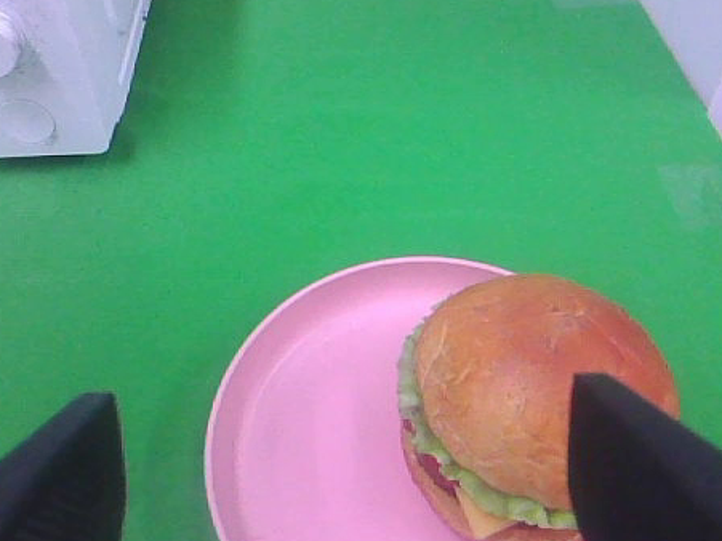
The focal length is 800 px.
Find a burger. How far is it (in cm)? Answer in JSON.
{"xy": [519, 402], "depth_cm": 30.5}
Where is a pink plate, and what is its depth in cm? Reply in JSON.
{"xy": [303, 466], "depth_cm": 38.8}
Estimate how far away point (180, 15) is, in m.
0.654
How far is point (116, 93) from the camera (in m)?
0.535
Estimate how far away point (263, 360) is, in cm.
41.5
